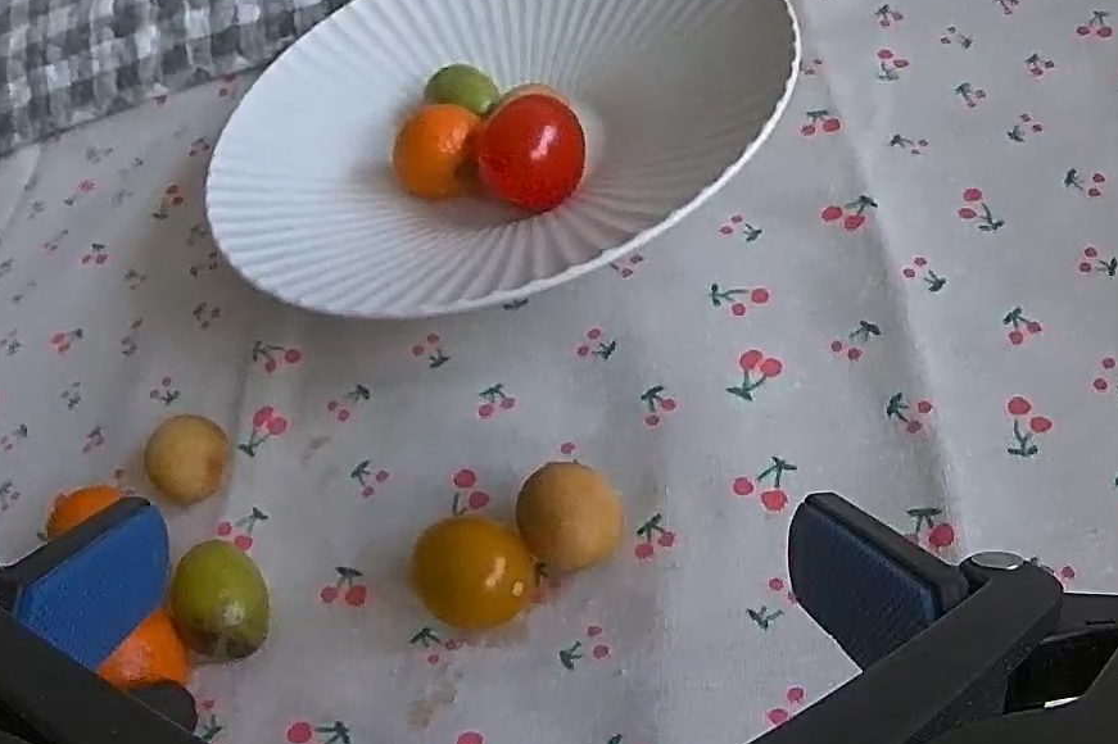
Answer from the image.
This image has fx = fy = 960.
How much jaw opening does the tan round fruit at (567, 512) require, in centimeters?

2.5cm

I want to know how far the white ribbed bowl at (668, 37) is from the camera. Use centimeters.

35.0cm

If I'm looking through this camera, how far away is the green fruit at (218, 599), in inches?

9.6in

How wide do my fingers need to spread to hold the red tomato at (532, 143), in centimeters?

3.6cm

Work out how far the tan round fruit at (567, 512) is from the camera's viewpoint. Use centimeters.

23.0cm

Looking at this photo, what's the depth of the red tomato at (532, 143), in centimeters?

31.1cm

